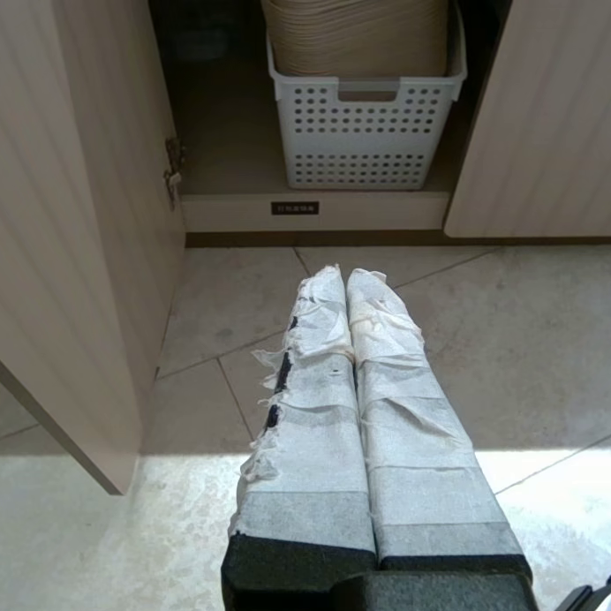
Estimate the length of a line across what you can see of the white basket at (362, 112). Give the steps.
Physical size ≈ 24.1 cm
Opposite edges: (281, 125), (458, 97)
Size in pixels = √((458 - 281)² + (125 - 97)²) = 179 px
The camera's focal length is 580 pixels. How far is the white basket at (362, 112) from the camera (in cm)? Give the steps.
Distance = focal length × physical size / size in pixels = 580 × 24.1 / 179 = 78.1 cm
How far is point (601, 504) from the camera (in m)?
0.713
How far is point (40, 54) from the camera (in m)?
0.419
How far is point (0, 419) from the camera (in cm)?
78.2
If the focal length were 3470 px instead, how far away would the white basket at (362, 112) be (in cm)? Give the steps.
Distance = focal length × physical size / size in pixels = 3470 × 24.1 / 179 = 467.2 cm
